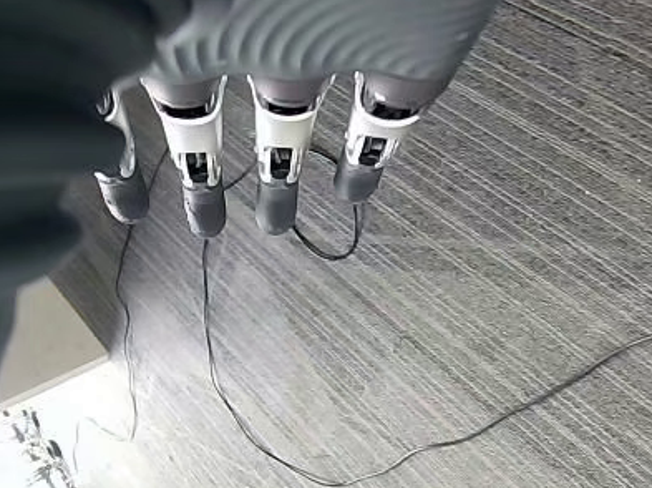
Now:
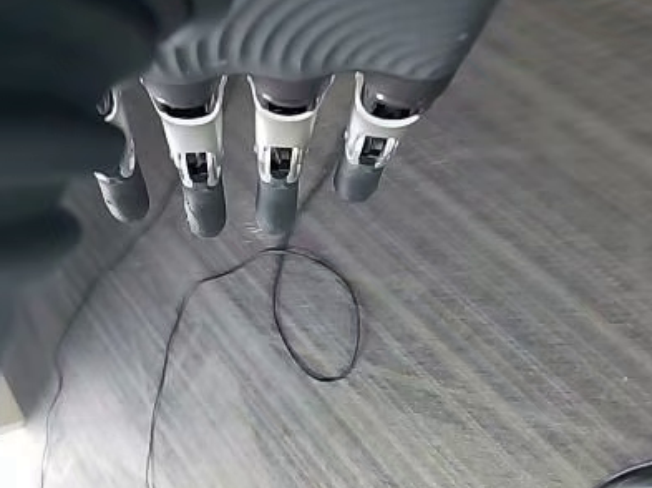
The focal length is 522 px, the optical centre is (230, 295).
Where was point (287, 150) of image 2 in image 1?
on the gripper
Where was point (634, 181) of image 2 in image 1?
[566, 3]
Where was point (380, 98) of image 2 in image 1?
on the gripper
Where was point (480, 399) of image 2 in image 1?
[466, 244]
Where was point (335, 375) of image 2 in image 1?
[344, 252]
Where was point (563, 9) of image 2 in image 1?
out of view
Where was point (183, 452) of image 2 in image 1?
[236, 351]
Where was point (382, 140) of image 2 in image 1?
on the gripper
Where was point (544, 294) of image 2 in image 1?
[505, 133]
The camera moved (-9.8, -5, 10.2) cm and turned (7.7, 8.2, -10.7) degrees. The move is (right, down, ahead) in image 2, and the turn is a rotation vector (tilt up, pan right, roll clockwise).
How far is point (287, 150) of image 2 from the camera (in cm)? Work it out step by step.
Same point in image 1: it moves with the camera, so can't triangulate
Depth by eye ≈ 15.4 cm
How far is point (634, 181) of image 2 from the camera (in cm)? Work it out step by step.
Same point in image 1: (566, 3)
Lens distortion: small
Without the rotation = (566, 3) rotated by (-7.7, -8.2, 10.7) degrees = (490, 158)
Disparity in x = 490 - 634 = -144 px
Pixels from centre = 490 - 230 = 260 px
Depth = (focal length × move right - pixels from centre × move ahead) / disparity = (522 × (-9.8) - 260 × 10.2) / (-144) = (-5115.6 - 2652) / (-144) = -7767.6 / (-144) = 53.9 cm
